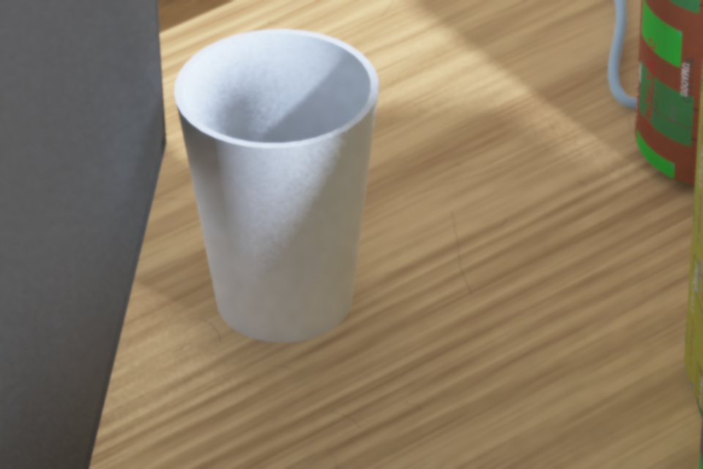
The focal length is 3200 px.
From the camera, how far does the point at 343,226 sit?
1303 mm

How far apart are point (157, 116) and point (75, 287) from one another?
18.6cm

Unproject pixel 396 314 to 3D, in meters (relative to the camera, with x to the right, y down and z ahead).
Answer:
(0.019, 0.034, 1.347)

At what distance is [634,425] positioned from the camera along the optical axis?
4.229 feet

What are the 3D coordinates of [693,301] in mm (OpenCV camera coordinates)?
(137, 27, 1287)

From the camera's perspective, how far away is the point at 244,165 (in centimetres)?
126.5

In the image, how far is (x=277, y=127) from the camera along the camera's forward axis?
4.401ft

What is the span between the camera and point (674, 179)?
141.7 cm

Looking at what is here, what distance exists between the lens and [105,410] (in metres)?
1.302

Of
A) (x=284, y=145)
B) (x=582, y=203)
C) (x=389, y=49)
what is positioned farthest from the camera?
(x=389, y=49)

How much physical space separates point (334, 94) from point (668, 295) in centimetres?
16.7

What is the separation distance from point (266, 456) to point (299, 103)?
6.08 inches

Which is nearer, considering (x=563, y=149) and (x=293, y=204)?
(x=293, y=204)

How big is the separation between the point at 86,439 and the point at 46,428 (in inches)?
3.16

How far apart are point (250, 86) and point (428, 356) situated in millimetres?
134

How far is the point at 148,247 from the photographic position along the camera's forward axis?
1.386 m

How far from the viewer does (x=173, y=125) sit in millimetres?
1456

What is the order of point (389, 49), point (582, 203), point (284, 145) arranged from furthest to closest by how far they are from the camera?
point (389, 49)
point (582, 203)
point (284, 145)

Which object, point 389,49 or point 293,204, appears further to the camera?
point 389,49

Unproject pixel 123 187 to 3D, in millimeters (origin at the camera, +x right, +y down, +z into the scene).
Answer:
(-85, -18, 1194)

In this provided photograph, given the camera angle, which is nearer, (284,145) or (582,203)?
(284,145)

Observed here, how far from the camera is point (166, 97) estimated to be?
1.473 m

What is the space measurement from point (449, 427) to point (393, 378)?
0.125 feet
